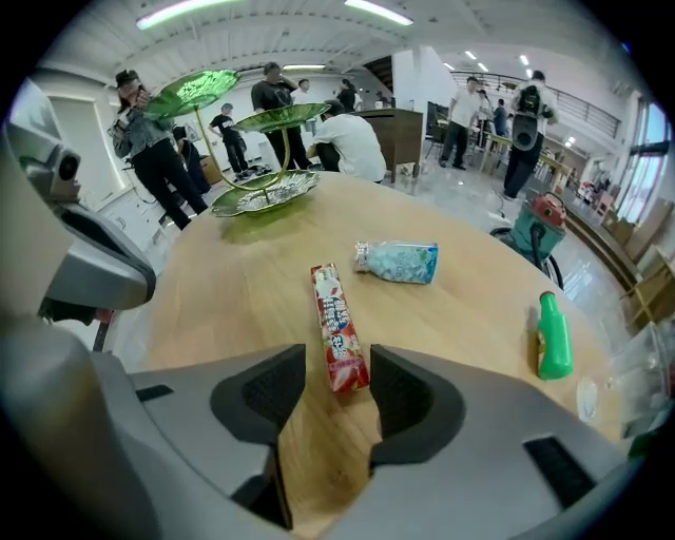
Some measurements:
Operator: Let me know the depth of the spot at pixel <204, 296>. Measure in metres.
Robot: It's 0.168 meters away.
Operator: Could you estimate how far the spot at pixel <421, 179> is from the camera in metres?
Robot: Roughly 1.640 meters from the viewpoint.
Operator: what depth is the table at pixel <244, 286> at
Measure in metres.
Robot: 0.174 meters from the camera.
Operator: The spot at pixel <464, 290> or the spot at pixel <296, 140>, which one's closer?
Robot: That would be the spot at pixel <464, 290>.
